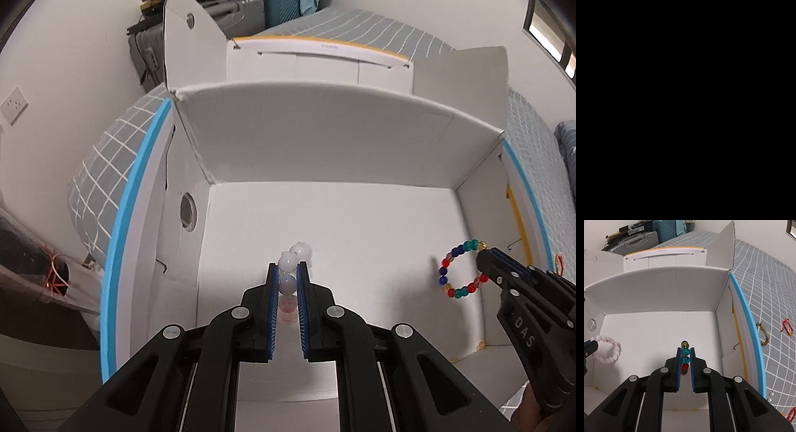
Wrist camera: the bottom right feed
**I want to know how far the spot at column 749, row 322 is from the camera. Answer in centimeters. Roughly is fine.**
10 cm.

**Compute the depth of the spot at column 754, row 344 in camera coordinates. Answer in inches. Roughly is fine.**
4 in.

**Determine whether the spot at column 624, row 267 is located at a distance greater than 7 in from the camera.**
Yes.

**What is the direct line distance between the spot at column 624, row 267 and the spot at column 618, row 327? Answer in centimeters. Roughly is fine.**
28 cm.

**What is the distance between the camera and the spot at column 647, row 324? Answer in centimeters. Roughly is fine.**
22 cm.

